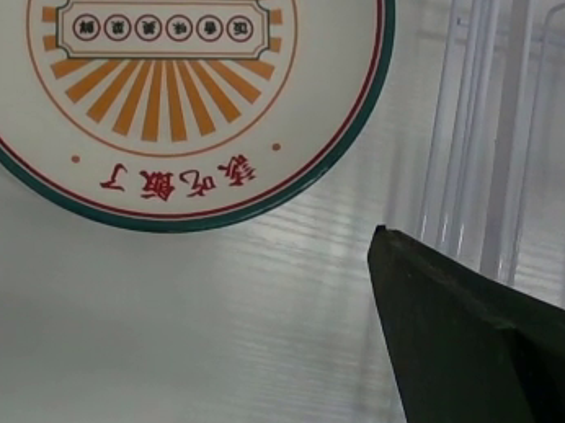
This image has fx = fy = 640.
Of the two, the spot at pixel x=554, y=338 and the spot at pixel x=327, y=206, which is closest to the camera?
the spot at pixel x=554, y=338
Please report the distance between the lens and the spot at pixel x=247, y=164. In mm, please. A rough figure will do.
~284 millimeters
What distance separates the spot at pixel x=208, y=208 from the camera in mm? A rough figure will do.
~274 millimeters
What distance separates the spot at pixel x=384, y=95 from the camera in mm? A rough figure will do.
~307 millimeters
